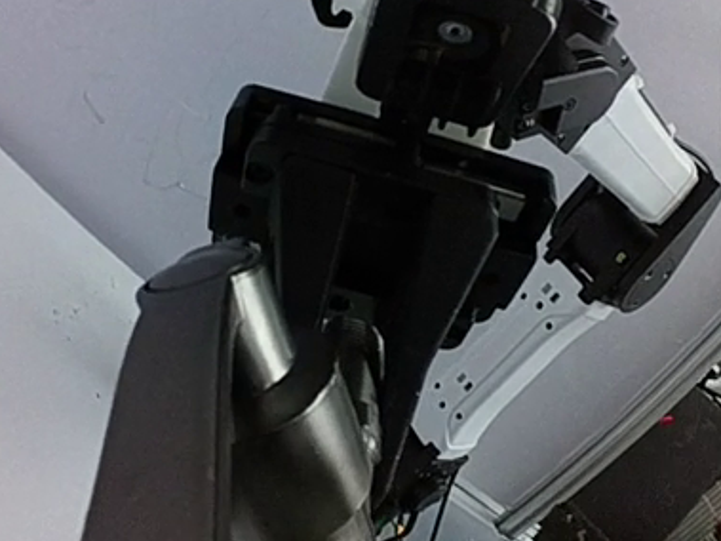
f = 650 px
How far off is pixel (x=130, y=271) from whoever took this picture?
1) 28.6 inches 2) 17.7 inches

1

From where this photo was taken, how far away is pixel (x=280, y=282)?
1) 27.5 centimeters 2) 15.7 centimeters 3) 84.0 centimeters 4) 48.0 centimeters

2

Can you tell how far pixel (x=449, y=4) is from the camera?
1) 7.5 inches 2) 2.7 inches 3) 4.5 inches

3

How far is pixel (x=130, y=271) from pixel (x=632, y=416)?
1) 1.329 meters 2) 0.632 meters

2

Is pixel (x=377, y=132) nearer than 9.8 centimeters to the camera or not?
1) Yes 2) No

2

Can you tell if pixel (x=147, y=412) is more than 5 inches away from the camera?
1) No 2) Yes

1

